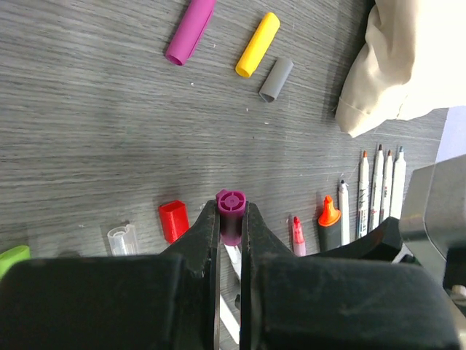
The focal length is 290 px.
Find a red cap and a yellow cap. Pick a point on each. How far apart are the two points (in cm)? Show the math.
Red cap: pixel (173, 213), depth ≈ 16.2 cm
Yellow cap: pixel (266, 32), depth ≈ 17.8 cm
Offset across the image ≈ 12.4 cm
Depth offset = 17.8 − 16.2 = 1.6 cm
Distance = √(offset across the image² + depth offset²) = √(12.4² + 1.6²) = 12.5 cm
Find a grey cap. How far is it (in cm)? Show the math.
Position in the image: (269, 91)
Edges: (264, 100), (288, 58)
Size in pixels = √((288 − 264)² + (100 − 58)²) = 48 px
Real size ≈ 3.2 cm
Depth = focal length × real size / size in pixels = 290 × 3.2 / 48 = 19.3 cm
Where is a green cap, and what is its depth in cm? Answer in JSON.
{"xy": [20, 253], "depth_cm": 12.0}
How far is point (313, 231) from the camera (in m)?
0.28
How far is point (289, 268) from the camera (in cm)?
3.4
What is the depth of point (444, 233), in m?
0.09
